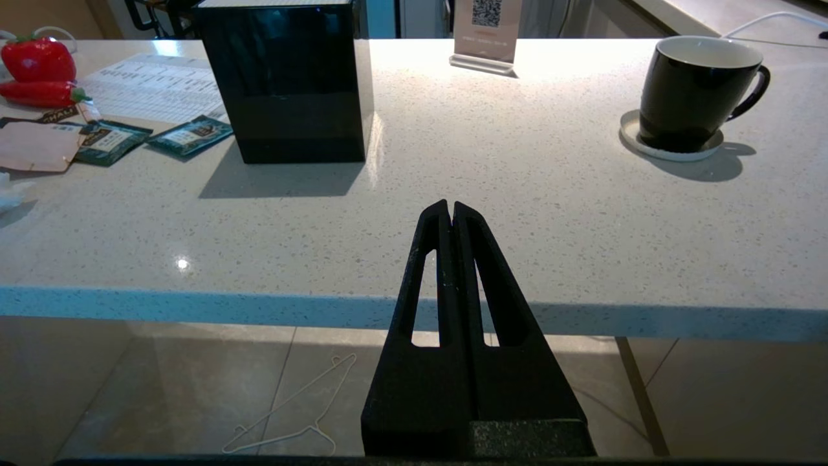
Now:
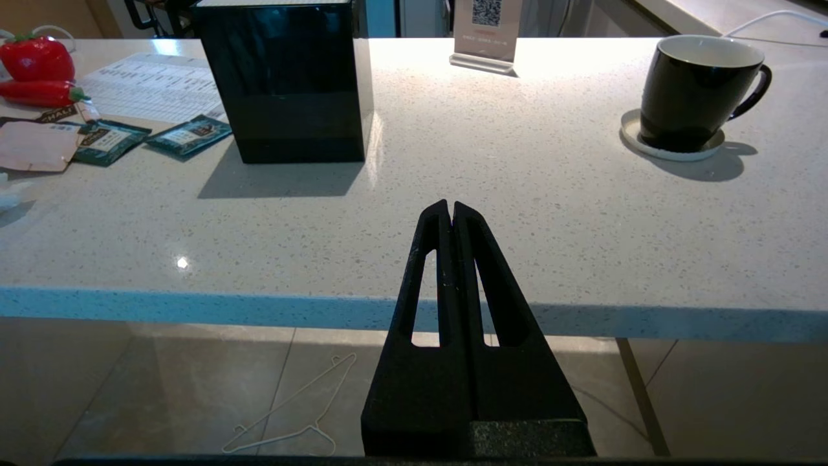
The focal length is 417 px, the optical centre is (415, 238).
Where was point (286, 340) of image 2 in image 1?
[287, 341]
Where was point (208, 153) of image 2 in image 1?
[209, 153]
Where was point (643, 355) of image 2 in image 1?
[642, 355]
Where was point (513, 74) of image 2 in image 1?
[513, 74]
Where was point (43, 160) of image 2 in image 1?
[44, 160]
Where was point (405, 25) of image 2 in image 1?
[406, 26]
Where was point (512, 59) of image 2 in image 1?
[511, 60]
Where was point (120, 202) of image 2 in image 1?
[122, 202]
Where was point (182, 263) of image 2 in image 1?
[183, 262]
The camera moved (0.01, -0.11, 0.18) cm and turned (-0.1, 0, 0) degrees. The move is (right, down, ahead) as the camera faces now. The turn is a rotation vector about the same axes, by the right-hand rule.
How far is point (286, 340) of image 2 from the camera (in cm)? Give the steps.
Match in image 1: (287, 341)
Lens distortion: small
Corrected for the turn = (287, 341) rotated by (0.1, 0, 0) degrees = (287, 340)
Shift in x = 287 - 286 = 1 px, too small to triangulate
Estimated depth ≈ 134.2 cm
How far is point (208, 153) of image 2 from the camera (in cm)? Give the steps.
Match in image 1: (209, 153)
Lens distortion: small
Corrected for the turn = (209, 153) rotated by (0.1, 0, 0) degrees = (209, 152)
Shift in x = 209 - 208 = 1 px, too small to triangulate
Estimated depth ≈ 48.2 cm
